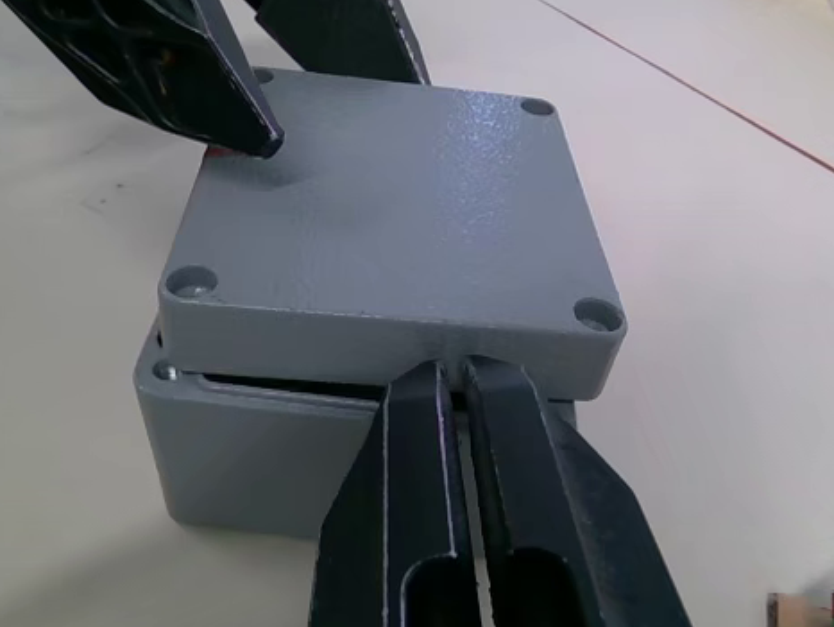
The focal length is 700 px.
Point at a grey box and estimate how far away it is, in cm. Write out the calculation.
Pixel: (414, 228)
Edge pixels: (184, 218), (600, 247)
Apparent span = sqrt((600 - 184)^2 + (247 - 218)^2) = 417 px
Physical span: about 6.6 cm
Depth = focal length * physical span / apparent span = 700 * 6.6 / 417 = 11.1 cm
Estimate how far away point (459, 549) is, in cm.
6.5
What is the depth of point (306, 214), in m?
0.110
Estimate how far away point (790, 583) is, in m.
0.147
